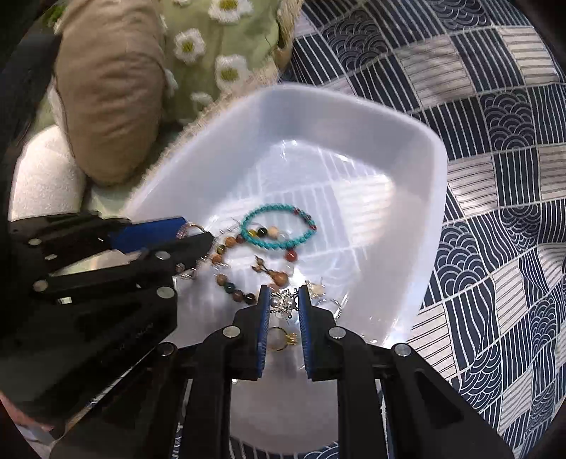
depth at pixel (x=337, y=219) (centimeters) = 20
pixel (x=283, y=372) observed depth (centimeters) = 14
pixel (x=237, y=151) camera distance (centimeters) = 21
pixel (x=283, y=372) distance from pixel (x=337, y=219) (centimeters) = 14
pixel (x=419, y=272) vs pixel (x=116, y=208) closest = pixel (x=419, y=272)
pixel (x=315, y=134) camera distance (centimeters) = 24
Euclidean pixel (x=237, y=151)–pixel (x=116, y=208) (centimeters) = 20
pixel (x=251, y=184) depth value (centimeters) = 23
